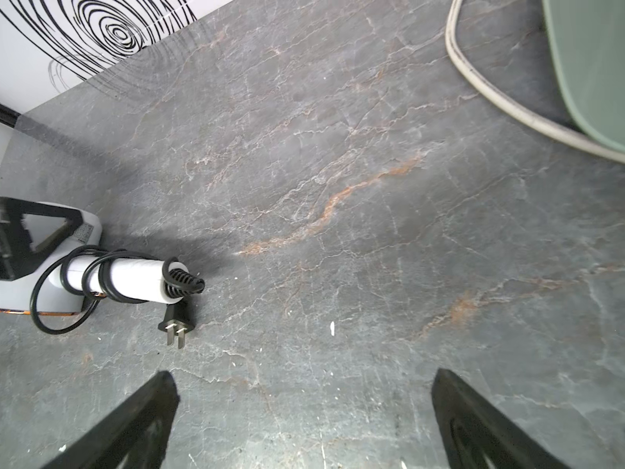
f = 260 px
The plug lies ahead of the gripper tips, along the gripper axis, by 4.6 inches.
The side of the gripper that the plug is on is the left.
